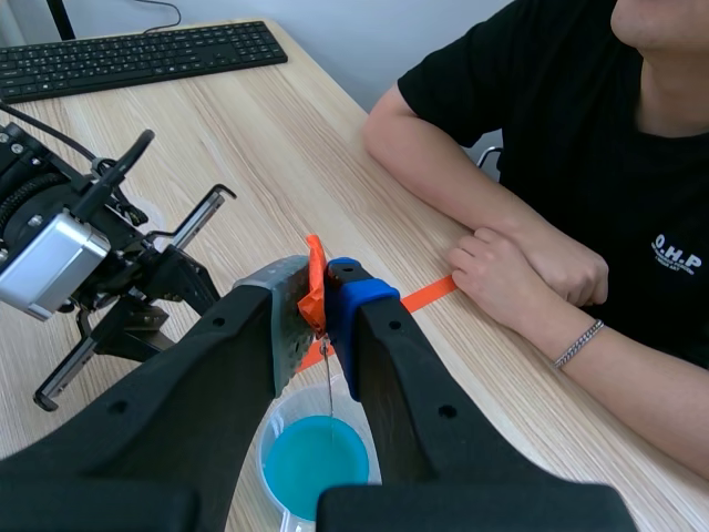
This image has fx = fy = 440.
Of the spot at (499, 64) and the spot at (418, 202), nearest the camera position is the spot at (499, 64).
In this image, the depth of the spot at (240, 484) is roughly 35.0 cm.
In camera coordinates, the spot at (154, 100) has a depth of 62.8 cm.
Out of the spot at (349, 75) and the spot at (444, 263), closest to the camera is the spot at (444, 263).
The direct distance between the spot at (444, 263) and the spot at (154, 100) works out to 47.9 cm.
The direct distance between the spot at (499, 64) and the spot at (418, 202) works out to 18.8 cm.
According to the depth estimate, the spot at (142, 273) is 25.7 cm from the camera.
